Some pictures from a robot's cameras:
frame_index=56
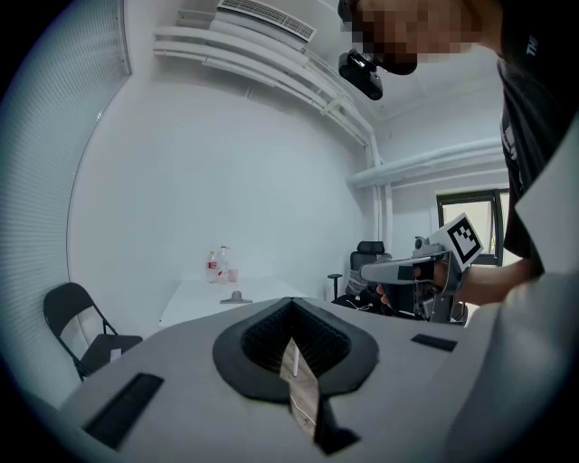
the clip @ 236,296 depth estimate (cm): 73
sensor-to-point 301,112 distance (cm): 156
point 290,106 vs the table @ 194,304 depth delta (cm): 86
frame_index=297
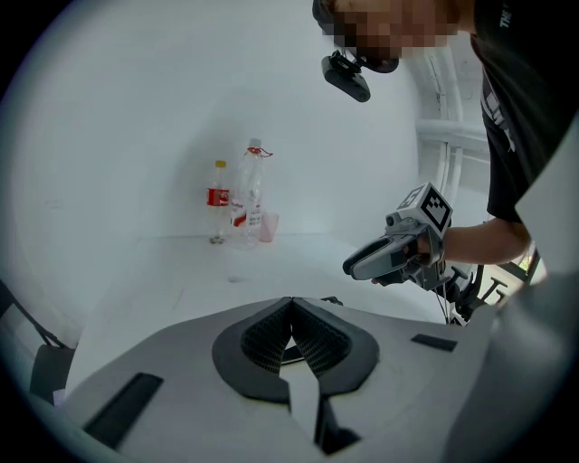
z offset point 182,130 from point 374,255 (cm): 9
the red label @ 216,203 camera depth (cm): 35
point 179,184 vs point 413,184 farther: point 413,184
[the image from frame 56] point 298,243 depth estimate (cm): 147
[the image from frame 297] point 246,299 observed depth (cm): 23
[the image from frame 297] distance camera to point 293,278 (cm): 32
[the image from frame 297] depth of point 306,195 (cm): 57
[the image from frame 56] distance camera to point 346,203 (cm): 196
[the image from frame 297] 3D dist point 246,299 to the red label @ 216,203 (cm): 27
